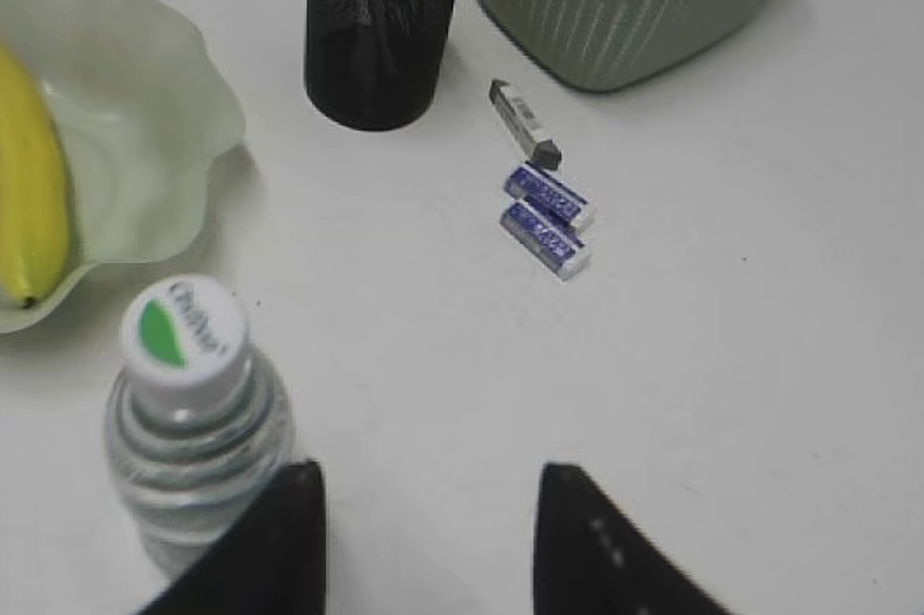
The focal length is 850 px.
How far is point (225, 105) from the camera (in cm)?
41.6
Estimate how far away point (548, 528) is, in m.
0.107
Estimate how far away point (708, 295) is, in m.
0.449
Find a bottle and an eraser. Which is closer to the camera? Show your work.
Bottle: pixel (199, 427), depth ≈ 23.4 cm
Eraser: pixel (553, 244), depth ≈ 44.1 cm
Comparison: 23.4 < 44.1
Answer: bottle
